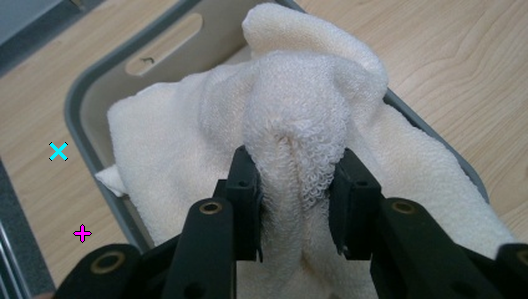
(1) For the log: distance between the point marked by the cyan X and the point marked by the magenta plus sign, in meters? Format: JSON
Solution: {"estimate_m": 0.10}
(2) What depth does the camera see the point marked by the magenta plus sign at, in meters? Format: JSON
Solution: {"estimate_m": 0.28}
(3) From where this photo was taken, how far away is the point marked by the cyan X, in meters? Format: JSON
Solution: {"estimate_m": 0.31}
